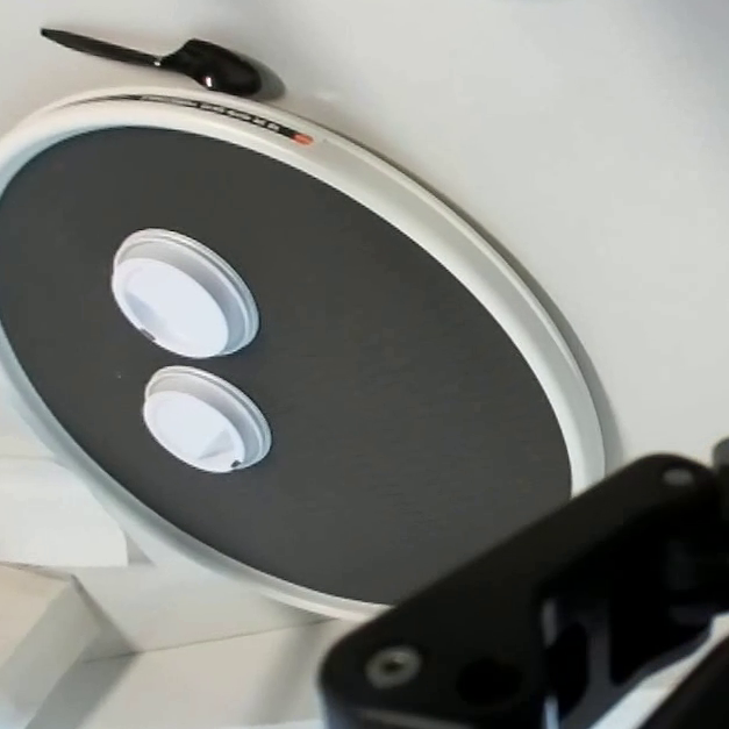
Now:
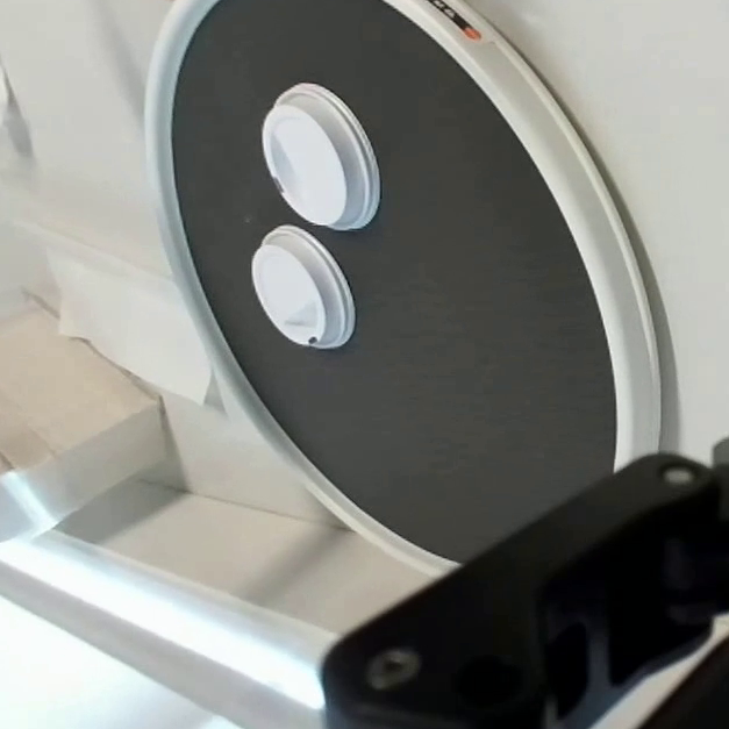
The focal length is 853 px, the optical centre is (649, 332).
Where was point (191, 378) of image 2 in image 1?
[103, 545]
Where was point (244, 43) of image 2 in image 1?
[56, 212]
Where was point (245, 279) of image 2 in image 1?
[138, 431]
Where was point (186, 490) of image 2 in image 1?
[136, 651]
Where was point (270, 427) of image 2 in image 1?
[213, 558]
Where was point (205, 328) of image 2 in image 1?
[108, 493]
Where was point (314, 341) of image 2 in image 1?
[237, 464]
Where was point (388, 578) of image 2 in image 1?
hidden
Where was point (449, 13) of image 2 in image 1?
[272, 127]
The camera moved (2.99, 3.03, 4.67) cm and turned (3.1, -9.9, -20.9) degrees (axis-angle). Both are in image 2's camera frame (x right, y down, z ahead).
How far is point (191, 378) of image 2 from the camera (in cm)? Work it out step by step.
Same point in image 1: (103, 545)
Lens distortion: small
Without the rotation = (103, 545) rotated by (-3.1, 9.9, 20.9) degrees = (243, 404)
Disparity in x = 243 - 191 = 52 px
Pixels from centre = 243 - 649 = -406 px
Depth = (focal length × move right - pixels from centre × move ahead) / disparity = (853 × 2.99 - (-406) × 4.67) / 52 = (2550.47 - (-1896.02)) / 52 = 4446.49 / 52 = 85.5 cm
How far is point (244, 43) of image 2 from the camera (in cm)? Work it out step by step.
Same point in image 1: (56, 212)
Lens distortion: small
Without the rotation = (56, 212) rotated by (-3.1, 9.9, 20.9) degrees = (318, 108)
Disparity in x = 318 - 244 = 74 px
Pixels from centre = 318 - 649 = -331 px
Depth = (focal length × move right - pixels from centre × move ahead) / disparity = (853 × 2.99 - (-331) × 4.67) / 74 = (2550.47 - (-1545.77)) / 74 = 4096.24 / 74 = 55.4 cm
